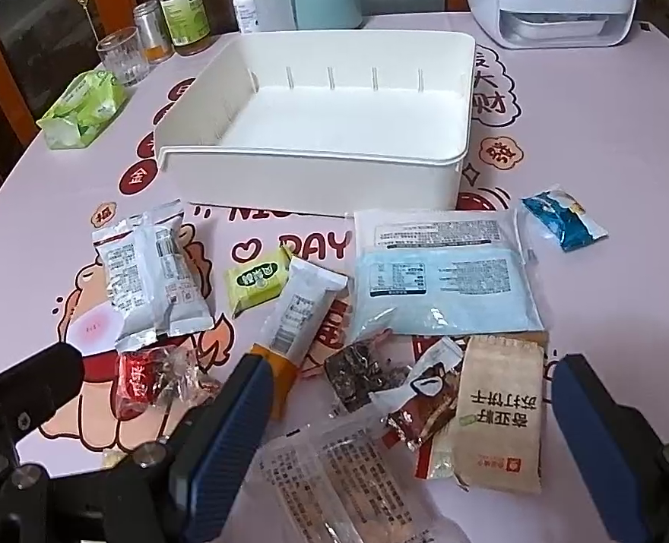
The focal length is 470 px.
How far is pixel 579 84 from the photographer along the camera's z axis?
52.6cm

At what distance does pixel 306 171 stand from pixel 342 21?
0.41 m

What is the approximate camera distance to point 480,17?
61.1 centimetres

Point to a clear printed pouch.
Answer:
(346, 504)

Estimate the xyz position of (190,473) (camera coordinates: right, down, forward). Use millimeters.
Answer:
(-28, 38, 79)

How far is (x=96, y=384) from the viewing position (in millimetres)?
372

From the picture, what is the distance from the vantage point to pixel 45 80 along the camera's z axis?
945mm

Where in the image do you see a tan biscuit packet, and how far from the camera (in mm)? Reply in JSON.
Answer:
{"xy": [502, 411], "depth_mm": 279}

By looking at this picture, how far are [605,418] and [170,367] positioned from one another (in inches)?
12.78

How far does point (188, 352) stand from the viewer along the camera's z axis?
378mm

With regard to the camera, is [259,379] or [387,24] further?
[387,24]

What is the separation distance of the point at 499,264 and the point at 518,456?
0.15 m

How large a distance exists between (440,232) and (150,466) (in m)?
0.33

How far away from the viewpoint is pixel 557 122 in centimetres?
48.4

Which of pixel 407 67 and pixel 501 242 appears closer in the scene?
pixel 501 242

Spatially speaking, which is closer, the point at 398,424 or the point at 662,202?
the point at 398,424

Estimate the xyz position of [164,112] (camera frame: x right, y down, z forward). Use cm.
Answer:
(-25.7, -22.6, 62.5)

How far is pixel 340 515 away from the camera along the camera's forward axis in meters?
0.25

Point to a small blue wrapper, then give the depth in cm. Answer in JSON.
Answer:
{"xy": [562, 218], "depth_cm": 37.2}

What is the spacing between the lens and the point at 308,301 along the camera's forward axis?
1.180 feet
